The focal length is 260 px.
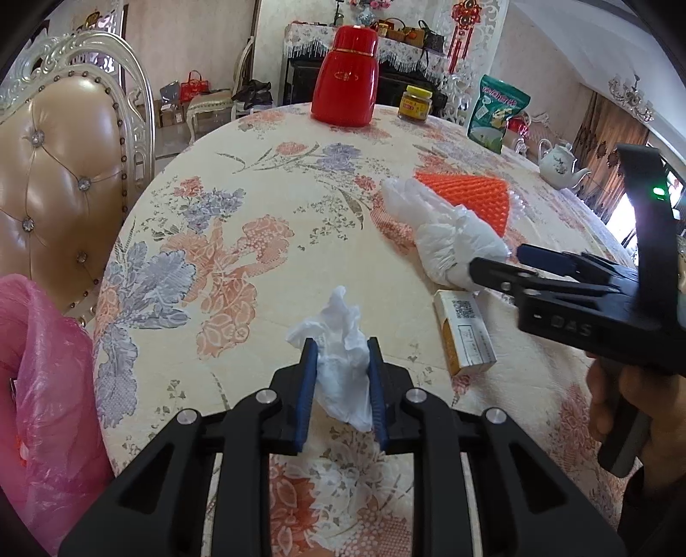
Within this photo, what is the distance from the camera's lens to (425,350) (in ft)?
0.576

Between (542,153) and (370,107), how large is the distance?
2.189 feet

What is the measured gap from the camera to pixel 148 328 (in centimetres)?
14.6

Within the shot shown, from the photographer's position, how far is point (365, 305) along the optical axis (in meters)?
0.194

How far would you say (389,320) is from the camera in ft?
0.618

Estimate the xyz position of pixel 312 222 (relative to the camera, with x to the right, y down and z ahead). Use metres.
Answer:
(-0.027, -0.057, 0.249)

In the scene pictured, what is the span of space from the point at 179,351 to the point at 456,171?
1.640 feet

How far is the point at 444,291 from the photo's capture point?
19.5 centimetres

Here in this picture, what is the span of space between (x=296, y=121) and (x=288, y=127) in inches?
2.13

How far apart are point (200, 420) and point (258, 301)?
0.121 metres

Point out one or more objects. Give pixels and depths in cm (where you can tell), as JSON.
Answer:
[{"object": "pink trash bag", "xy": [43, 385]}, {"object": "crumpled white tissue", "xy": [340, 351], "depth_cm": 11.1}, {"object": "padded chair", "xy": [56, 180]}]

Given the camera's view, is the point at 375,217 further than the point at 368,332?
Yes

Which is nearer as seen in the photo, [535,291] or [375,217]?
[535,291]

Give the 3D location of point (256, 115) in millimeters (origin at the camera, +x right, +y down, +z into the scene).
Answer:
(-187, -366, 478)

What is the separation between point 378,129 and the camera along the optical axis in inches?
20.49

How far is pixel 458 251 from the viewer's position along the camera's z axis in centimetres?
18.5

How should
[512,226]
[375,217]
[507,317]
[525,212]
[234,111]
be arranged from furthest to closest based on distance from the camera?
[234,111], [525,212], [512,226], [375,217], [507,317]

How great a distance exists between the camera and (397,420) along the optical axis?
0.070 meters
